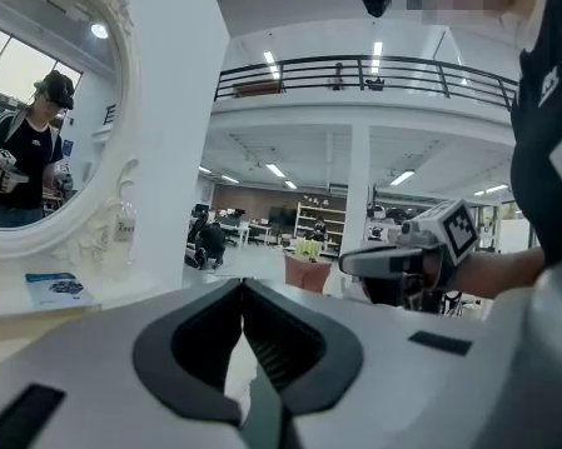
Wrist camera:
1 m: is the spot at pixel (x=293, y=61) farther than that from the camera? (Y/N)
Y.

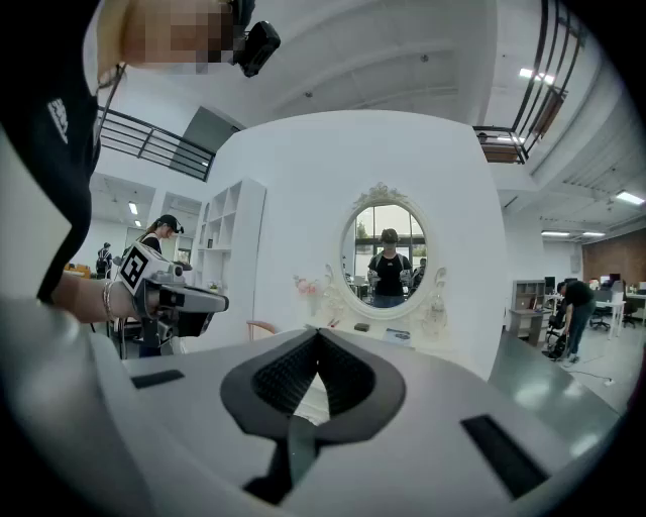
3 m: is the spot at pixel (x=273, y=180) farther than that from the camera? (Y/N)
N.

